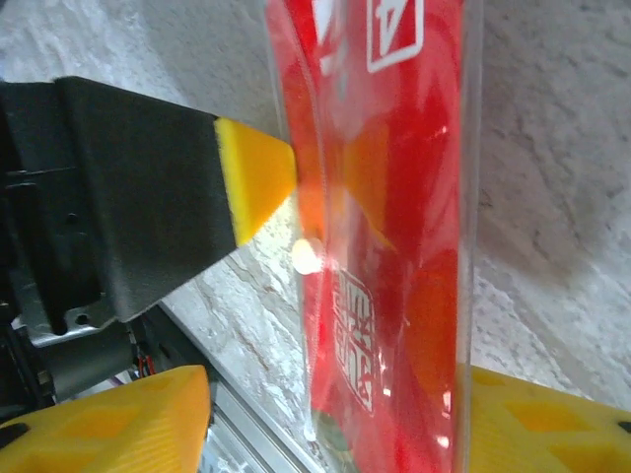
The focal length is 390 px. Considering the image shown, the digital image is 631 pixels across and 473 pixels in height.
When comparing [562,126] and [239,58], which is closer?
[562,126]

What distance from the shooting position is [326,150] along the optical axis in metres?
0.116

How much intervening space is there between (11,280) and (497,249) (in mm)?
119

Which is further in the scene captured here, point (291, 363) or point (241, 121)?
point (291, 363)

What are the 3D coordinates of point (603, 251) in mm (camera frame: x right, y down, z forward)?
(61, 3, 81)

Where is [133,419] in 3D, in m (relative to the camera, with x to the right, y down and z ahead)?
(-0.032, 0.032, 0.068)

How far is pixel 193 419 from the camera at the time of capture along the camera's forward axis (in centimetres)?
8.5

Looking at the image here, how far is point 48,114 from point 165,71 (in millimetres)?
105

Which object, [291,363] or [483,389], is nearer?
[483,389]

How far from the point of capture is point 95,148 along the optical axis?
0.085 m

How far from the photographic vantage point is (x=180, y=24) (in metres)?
0.160

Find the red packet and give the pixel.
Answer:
(394, 246)

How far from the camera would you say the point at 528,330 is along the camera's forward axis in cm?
9.6

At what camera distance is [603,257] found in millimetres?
81

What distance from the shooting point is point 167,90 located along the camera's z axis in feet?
0.591

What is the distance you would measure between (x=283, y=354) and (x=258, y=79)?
116 mm

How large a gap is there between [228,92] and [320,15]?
5.8cm

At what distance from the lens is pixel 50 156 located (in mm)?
87
